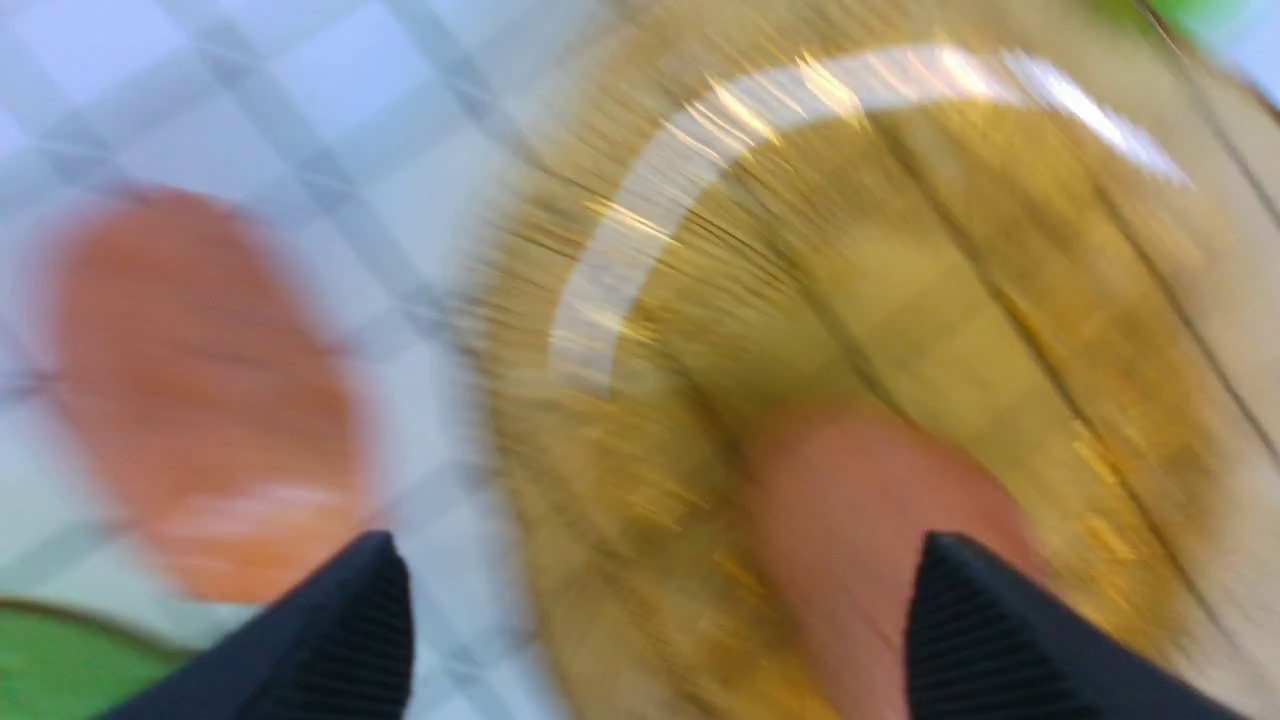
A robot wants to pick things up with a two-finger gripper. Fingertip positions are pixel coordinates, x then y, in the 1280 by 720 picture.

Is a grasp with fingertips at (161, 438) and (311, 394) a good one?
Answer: No

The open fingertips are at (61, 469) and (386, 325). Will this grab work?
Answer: Yes

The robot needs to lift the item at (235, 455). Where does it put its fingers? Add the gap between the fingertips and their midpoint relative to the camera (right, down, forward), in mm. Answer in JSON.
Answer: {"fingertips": [[88, 483], [372, 327]], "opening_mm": 76, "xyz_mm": [-102, 8, 225]}

